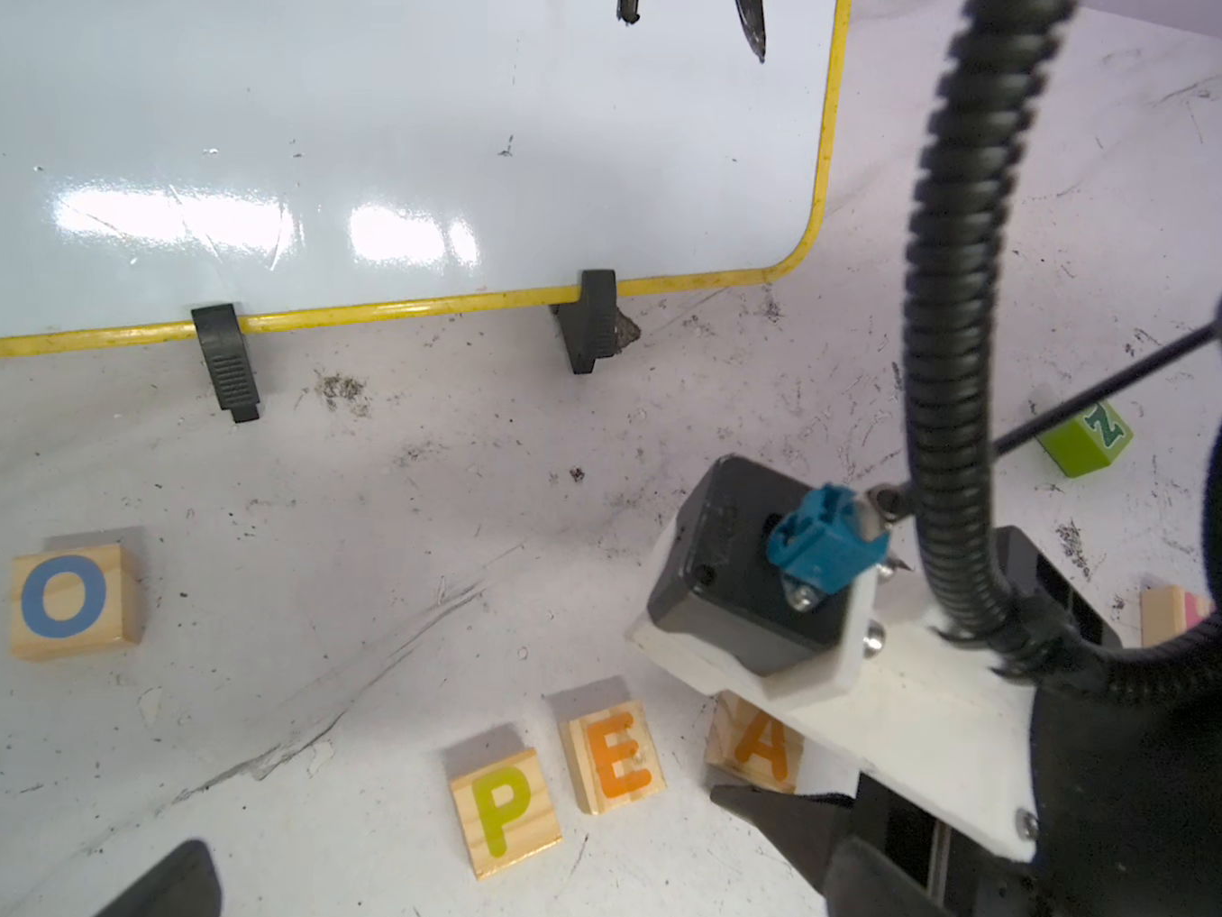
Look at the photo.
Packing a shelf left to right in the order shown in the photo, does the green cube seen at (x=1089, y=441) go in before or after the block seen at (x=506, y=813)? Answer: after
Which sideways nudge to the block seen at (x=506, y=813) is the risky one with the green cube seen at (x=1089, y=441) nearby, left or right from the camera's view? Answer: right
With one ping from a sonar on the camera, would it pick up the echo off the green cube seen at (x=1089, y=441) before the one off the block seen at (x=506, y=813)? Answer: no
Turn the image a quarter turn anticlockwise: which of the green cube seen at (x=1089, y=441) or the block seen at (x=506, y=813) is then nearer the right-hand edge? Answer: the block
